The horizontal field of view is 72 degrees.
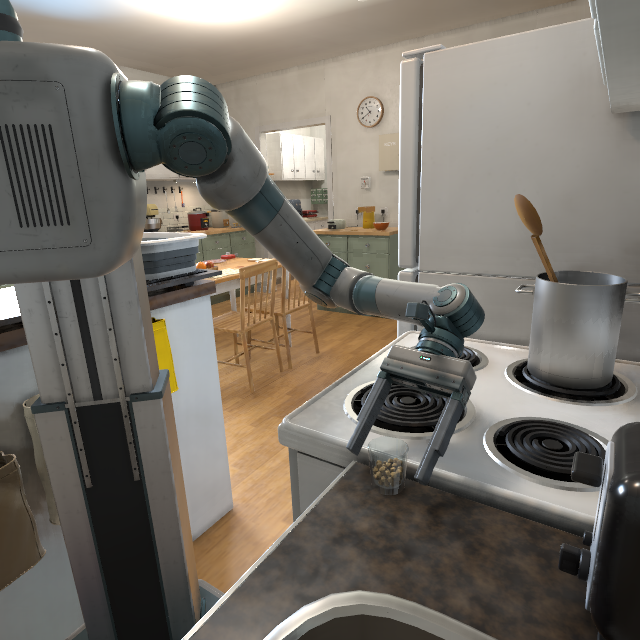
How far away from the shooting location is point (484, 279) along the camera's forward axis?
1.13 m

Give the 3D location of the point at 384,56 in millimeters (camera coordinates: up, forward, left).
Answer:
(2660, 4425, -651)

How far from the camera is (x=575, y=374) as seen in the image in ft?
2.70

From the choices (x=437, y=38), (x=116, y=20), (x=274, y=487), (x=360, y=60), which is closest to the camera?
(x=274, y=487)

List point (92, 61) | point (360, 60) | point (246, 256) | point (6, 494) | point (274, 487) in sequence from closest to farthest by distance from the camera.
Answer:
point (92, 61), point (6, 494), point (274, 487), point (360, 60), point (246, 256)

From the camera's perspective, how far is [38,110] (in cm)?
54.6

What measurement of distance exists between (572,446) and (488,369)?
1.062ft

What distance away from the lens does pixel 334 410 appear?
81.2 centimetres

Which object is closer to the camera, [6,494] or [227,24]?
[6,494]

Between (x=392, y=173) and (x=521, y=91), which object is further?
(x=392, y=173)

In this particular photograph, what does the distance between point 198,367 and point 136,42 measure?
12.628 feet

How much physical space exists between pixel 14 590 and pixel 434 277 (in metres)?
1.42

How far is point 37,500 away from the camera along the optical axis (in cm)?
120.9

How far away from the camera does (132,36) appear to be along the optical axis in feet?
12.78

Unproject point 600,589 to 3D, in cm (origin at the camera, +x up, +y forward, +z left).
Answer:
(-22.9, 37.2, -23.8)

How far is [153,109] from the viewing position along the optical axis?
574 mm

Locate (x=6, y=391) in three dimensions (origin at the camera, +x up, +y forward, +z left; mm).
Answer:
(-181, 1112, 795)

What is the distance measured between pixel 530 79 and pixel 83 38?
4363 mm

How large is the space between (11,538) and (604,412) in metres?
1.32

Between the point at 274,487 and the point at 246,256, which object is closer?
the point at 274,487

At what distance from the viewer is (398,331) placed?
130.6 cm

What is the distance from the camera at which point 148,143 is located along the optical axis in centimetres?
58.4

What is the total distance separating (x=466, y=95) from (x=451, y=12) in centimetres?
337.9
